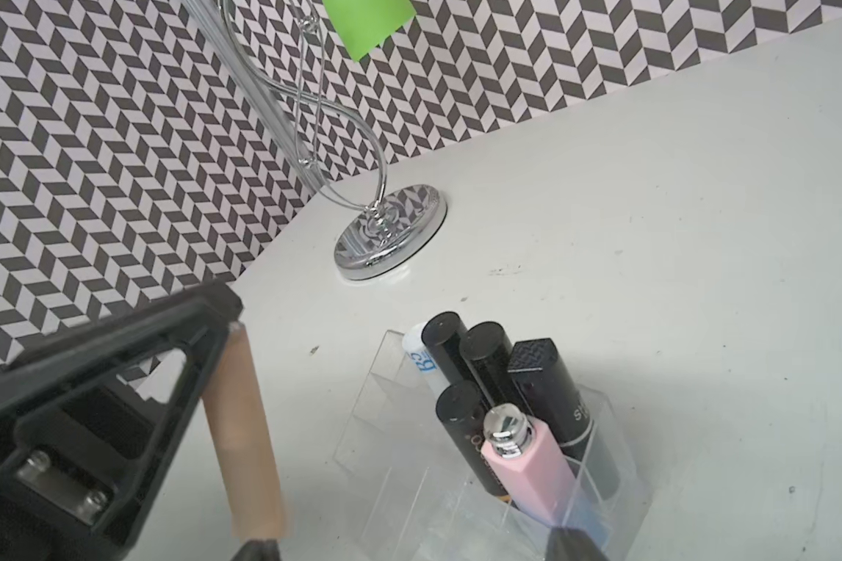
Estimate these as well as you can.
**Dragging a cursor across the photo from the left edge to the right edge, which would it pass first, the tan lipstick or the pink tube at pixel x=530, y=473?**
the tan lipstick

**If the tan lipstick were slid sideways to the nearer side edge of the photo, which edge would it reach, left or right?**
left

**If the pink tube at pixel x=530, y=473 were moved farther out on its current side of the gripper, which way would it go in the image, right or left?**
right

